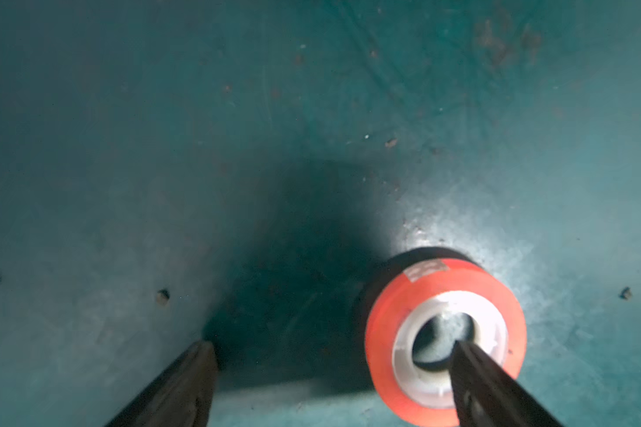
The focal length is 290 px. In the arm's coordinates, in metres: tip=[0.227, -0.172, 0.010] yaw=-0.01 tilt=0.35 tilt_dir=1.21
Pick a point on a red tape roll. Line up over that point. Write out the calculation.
Red tape roll: pixel (381, 335)
Where the gripper would land: (333, 356)
Offset right in the picture ≈ 0.014 m
Offset up in the picture ≈ 0.010 m
Picture right, in the arm's axes = (cos(yaw), sin(yaw)) = (cos(-0.01), sin(-0.01)) = (1.000, -0.010)
Picture up, in the arm's axes = (-sin(yaw), cos(yaw)) = (0.010, 1.000)
Move = offset right × picture right + offset up × picture up = 0.014 × (1.000, -0.010) + 0.010 × (0.010, 1.000) = (0.014, 0.010) m
Target = tip + move = (0.227, -0.172) + (0.014, 0.010) = (0.241, -0.162) m
Distance to move = √(0.014² + 0.010²) = 0.017 m
Lined up already (within 0.02 m)? 0.017 < 0.02, so yes
